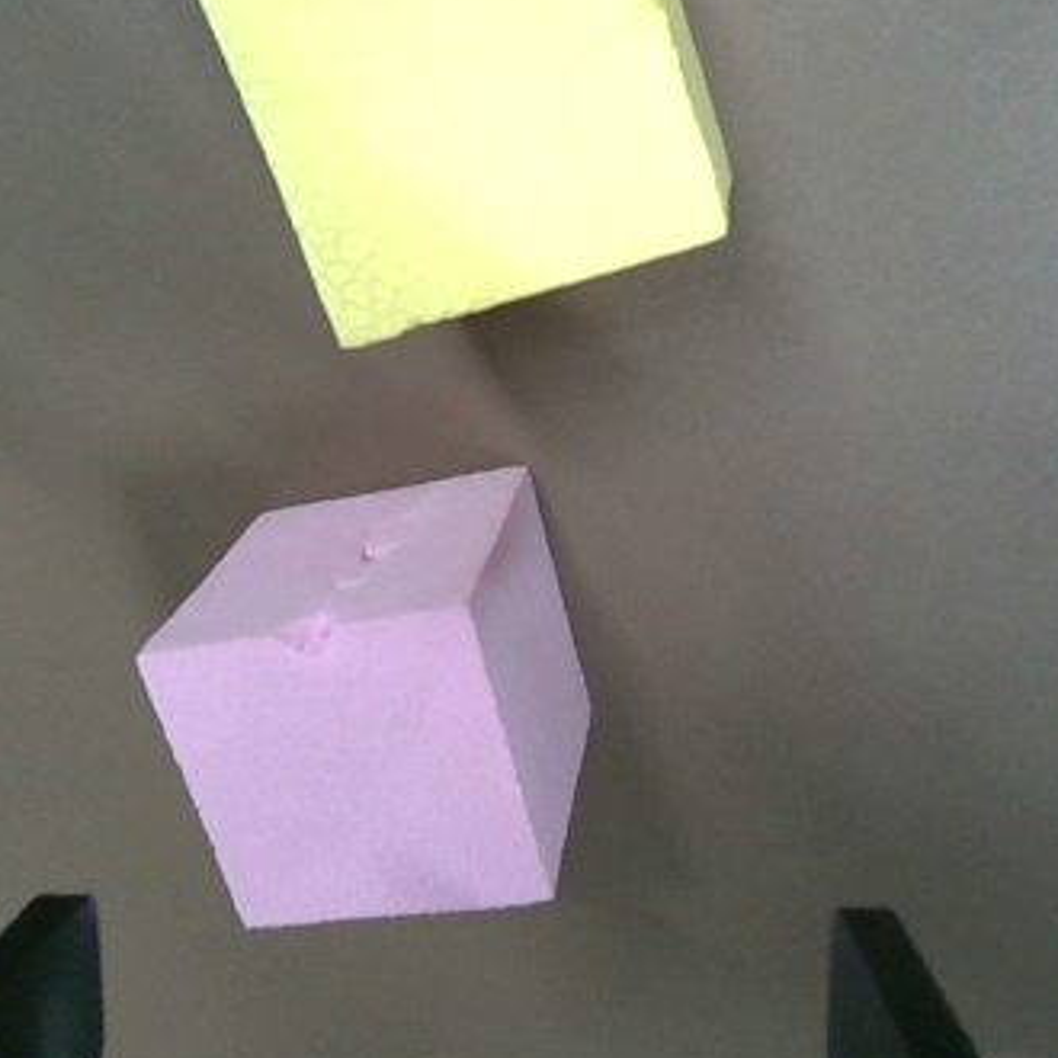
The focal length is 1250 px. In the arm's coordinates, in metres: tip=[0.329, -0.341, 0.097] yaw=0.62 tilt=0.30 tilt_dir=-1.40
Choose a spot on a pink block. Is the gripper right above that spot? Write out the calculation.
Pink block: at (367, 687)
Going straight down, the gripper lands at: (523, 763)
Gap right in the picture ≈ -0.025 m
Gap up in the picture ≈ 0.014 m
Picture right, in the arm's axes = (cos(yaw), sin(yaw)) = (cos(0.62), sin(0.62)) = (0.814, 0.581)
Picture up, in the arm's axes = (-sin(yaw), cos(yaw)) = (-0.581, 0.814)
Move = gap right × picture right + gap up × picture up = -0.025 × (0.814, 0.581) + 0.014 × (-0.581, 0.814) = (-0.028, -0.003) m
Target = tip + move = (0.329, -0.341) + (-0.028, -0.003) = (0.301, -0.344) m
Distance to move = √((-0.028)² + (-0.003)²) = 0.028 m
Lined up (within 0.02 m)? 0.028 ≥ 0.02, so no
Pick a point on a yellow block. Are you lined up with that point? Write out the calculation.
Yellow block: at (453, 36)
Going straight down, the gripper lands at: (523, 763)
Gap right in the picture ≈ -0.006 m
Gap up in the picture ≈ 0.116 m
Picture right, in the arm's axes = (cos(yaw), sin(yaw)) = (cos(0.62), sin(0.62)) = (0.814, 0.581)
Picture up, in the arm's axes = (-sin(yaw), cos(yaw)) = (-0.581, 0.814)
Move = gap right × picture right + gap up × picture up = -0.006 × (0.814, 0.581) + 0.116 × (-0.581, 0.814) = (-0.072, 0.091) m
Target = tip + move = (0.329, -0.341) + (-0.072, 0.091) = (0.257, -0.250) m
Distance to move = √((-0.072)² + 0.091²) = 0.116 m
Lined up (within 0.02 m)? 0.116 ≥ 0.02, so no
